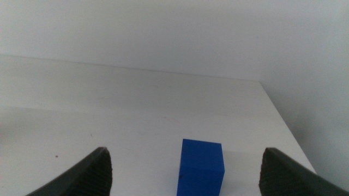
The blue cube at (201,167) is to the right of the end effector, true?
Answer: yes
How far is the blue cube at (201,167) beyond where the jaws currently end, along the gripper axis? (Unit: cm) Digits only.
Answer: 12.2
